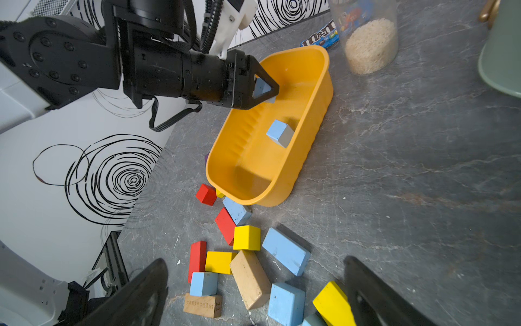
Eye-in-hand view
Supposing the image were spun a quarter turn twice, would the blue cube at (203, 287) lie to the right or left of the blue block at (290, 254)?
right
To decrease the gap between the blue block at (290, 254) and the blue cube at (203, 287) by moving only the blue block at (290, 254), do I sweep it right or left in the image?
left
